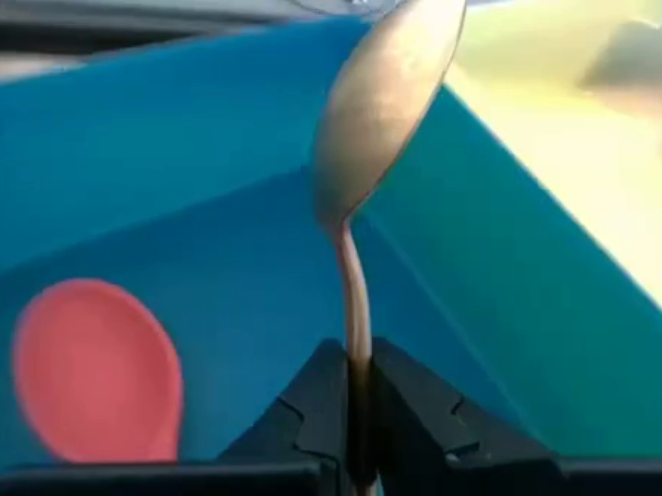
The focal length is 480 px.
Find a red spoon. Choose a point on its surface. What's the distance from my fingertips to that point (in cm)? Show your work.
Where the fingertips would meet: at (348, 354), depth ≈ 11.0 cm
Red spoon: at (97, 372), depth ≈ 14.6 cm
Forward = object depth - fingertip depth = 14.6 - 11.0 = 3.6 cm
Right of the fingertips ≈ -7.3 cm
Down from the fingertips ≈ 1.2 cm
Distance = sqrt(forward^2 + right^2 + down^2) = sqrt(3.6^2 + (-7.3)^2 + 1.2^2) = 8.2 cm
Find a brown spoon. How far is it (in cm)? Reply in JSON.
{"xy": [378, 104], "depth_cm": 9.0}
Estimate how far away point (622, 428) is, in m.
0.153
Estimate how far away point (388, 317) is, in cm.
19.3
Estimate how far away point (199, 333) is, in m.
0.173
